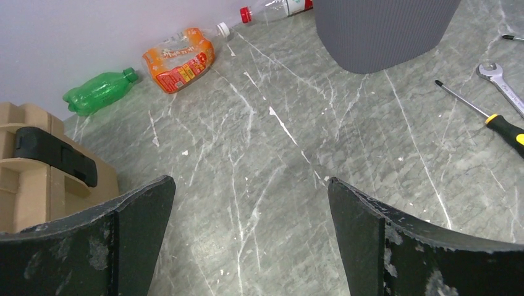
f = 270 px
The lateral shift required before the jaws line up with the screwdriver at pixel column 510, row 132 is 341 millimetres to the right.
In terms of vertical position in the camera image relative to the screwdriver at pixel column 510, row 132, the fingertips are further down.
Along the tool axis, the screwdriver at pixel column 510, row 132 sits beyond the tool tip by 166 millimetres.
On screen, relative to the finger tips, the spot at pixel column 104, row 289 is lower.
